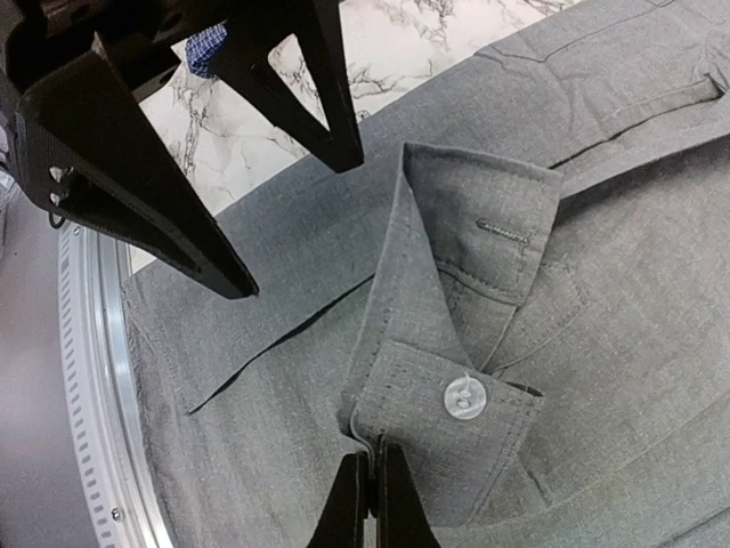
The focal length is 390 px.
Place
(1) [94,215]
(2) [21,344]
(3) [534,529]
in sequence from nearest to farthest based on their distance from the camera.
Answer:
1. (1) [94,215]
2. (3) [534,529]
3. (2) [21,344]

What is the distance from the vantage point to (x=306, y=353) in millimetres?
186

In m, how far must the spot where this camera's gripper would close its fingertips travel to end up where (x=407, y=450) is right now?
0.01

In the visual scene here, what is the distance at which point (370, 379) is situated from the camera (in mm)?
102

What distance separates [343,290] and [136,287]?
15.4 centimetres

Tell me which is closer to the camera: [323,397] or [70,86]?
[70,86]

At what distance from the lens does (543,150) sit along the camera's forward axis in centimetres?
16.6

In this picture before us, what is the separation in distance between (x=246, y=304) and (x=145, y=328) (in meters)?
0.09

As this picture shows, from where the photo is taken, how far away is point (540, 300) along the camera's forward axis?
0.15m

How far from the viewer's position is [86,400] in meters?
0.26

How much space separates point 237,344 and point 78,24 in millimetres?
168

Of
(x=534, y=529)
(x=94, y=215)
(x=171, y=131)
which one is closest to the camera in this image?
(x=94, y=215)

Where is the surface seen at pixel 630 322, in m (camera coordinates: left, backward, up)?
(-0.110, -0.131, -0.021)

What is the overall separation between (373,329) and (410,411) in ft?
0.08

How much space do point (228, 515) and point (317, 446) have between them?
0.07 meters

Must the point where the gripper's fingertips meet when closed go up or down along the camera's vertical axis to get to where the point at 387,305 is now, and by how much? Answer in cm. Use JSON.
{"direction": "up", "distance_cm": 4.2}

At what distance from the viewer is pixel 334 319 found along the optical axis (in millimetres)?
184

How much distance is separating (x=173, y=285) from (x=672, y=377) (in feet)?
0.87

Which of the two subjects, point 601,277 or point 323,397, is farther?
point 323,397

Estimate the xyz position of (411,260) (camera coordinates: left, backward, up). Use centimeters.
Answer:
(-1.6, -11.3, 0.3)

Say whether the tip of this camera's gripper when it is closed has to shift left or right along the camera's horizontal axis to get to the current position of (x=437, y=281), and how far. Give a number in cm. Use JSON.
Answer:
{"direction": "right", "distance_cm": 2.2}

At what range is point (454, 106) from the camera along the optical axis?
18.9 cm

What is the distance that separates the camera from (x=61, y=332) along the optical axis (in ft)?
0.99

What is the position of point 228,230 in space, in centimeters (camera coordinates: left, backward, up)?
(7.5, -22.4, 2.4)

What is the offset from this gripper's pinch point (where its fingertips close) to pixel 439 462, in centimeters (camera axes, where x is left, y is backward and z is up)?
(-2.1, -0.1, 0.1)

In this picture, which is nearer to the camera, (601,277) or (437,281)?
(437,281)

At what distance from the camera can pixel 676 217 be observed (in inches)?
5.17
